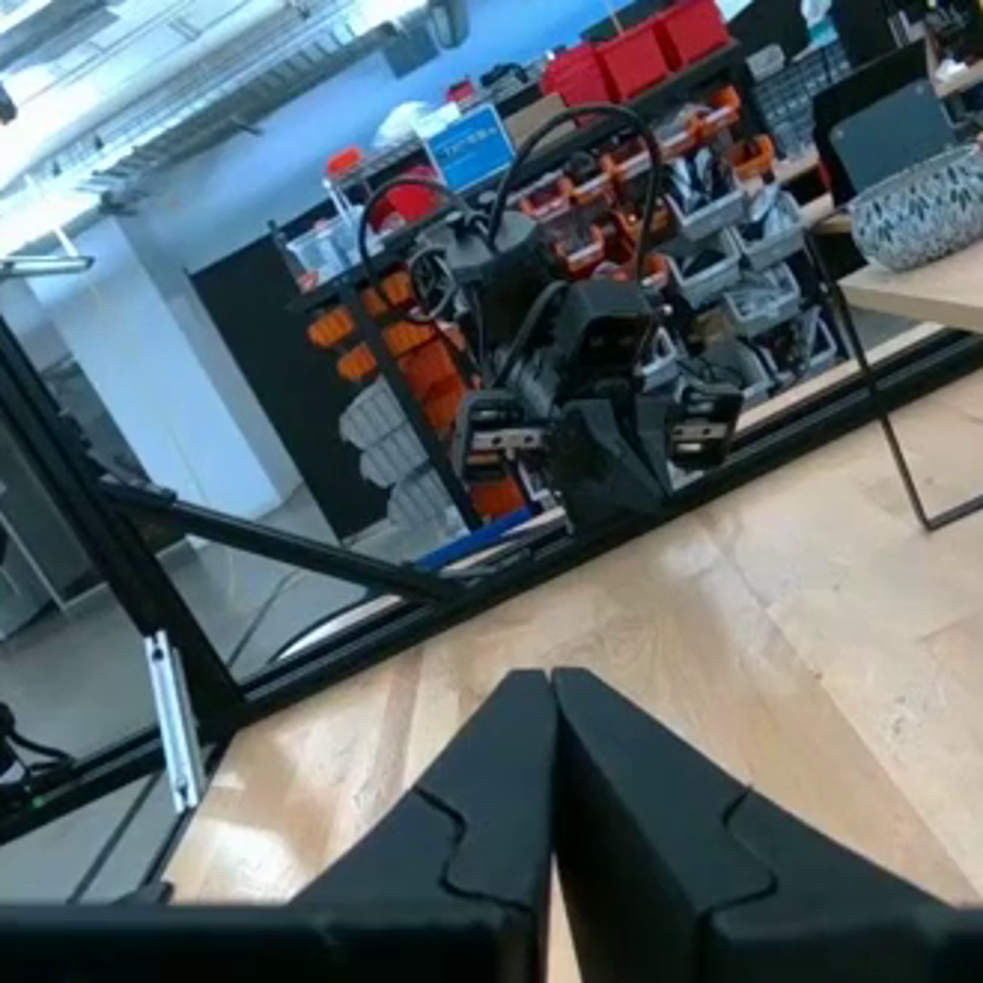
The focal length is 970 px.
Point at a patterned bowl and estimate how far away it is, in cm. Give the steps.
Pixel: (927, 210)
Edge pixels: (909, 171), (946, 252)
Apparent span = √((946 − 909)² + (252 − 171)²) = 89 px
Physical span ≈ 4.1 cm
Distance = focal length × physical span ÷ apparent span = 970 × 4.1 ÷ 89 = 44.7 cm
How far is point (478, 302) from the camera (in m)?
0.61
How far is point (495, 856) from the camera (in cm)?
6.4
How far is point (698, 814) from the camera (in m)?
0.07
